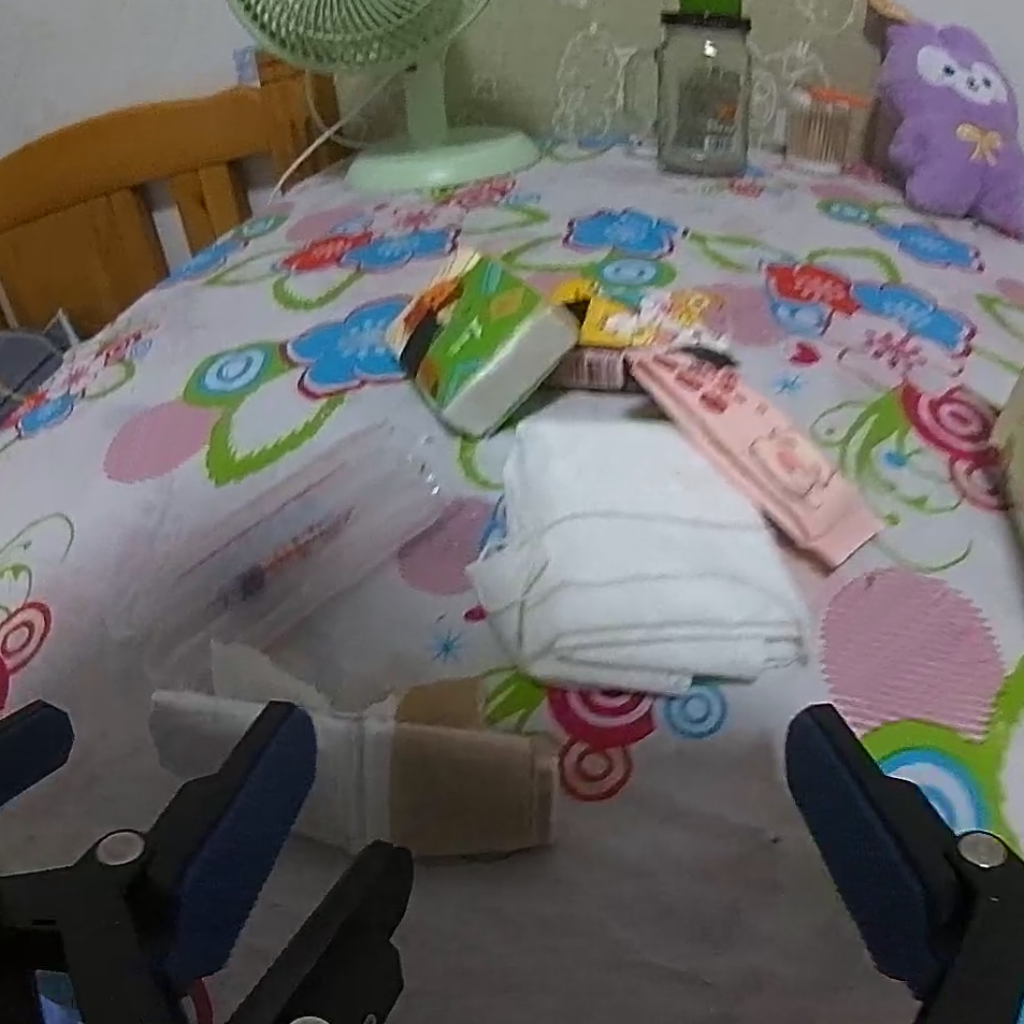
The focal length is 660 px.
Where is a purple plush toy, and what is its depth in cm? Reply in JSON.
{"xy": [963, 161], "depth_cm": 38.9}
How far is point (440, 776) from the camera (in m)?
0.119
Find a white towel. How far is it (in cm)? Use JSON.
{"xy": [635, 574], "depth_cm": 14.7}
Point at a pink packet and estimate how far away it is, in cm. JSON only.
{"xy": [766, 458], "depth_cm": 18.1}
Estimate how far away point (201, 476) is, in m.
0.224
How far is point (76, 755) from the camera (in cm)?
14.2
